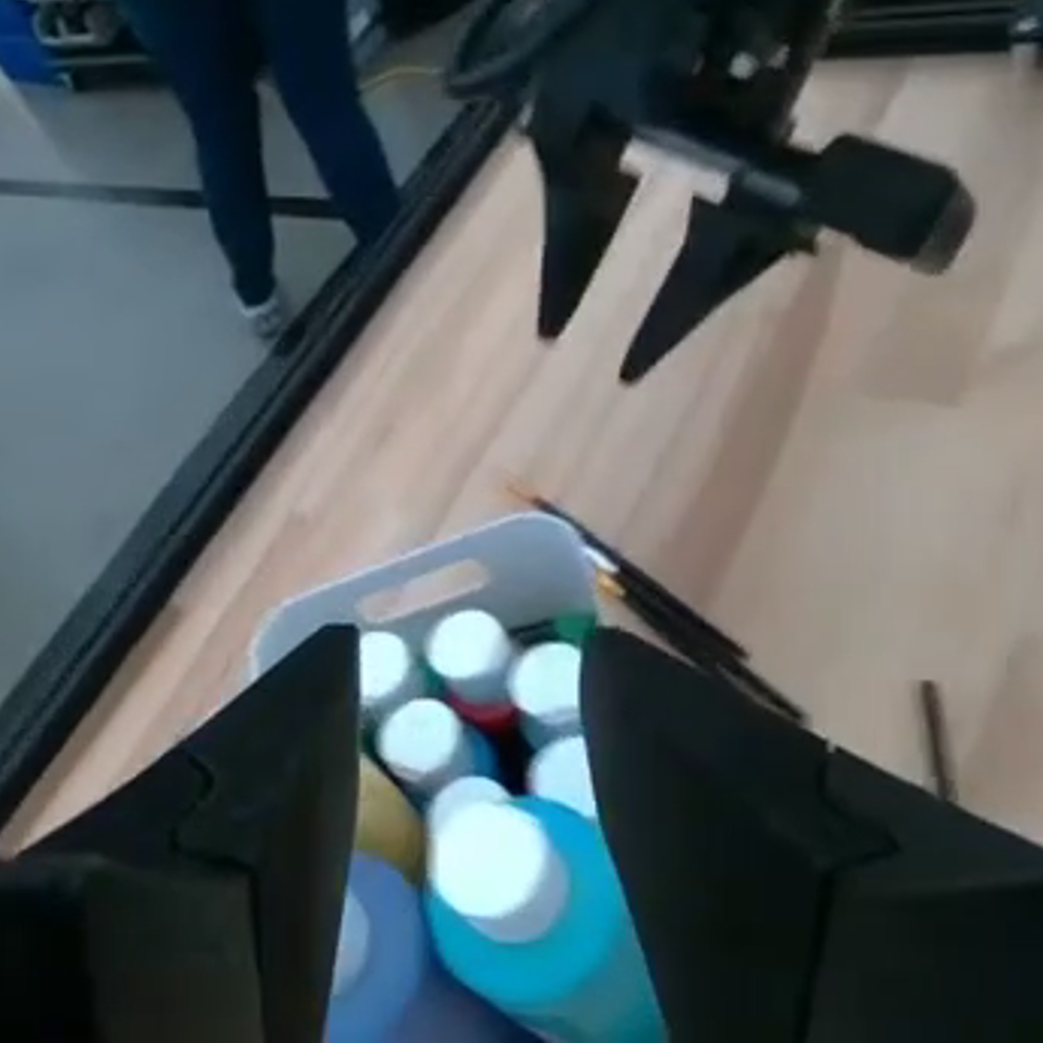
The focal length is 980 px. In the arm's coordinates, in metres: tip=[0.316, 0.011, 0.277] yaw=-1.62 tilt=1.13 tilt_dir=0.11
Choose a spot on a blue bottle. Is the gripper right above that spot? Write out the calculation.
Blue bottle: pixel (536, 938)
Where the gripper would land: below the picture
Offset right in the picture: about -0.023 m
Offset up in the picture: about 0.022 m
Picture right, in the arm's axes = (cos(yaw), sin(yaw)) = (cos(-1.62), sin(-1.62)) = (-0.049, -0.999)
Picture up, in the arm's axes = (-sin(yaw), cos(yaw)) = (0.999, -0.049)
Move = offset right * picture right + offset up * picture up = -0.023 * (-0.049, -0.999) + 0.022 * (0.999, -0.049) = (0.023, 0.022) m
New position = tip + move = (0.316, 0.011) + (0.023, 0.022) = (0.339, 0.033) m
Distance to move = sqrt(0.023^2 + 0.022^2) = 0.032 m
Lined up (within 0.02 m)? 0.032 >= 0.02, so no
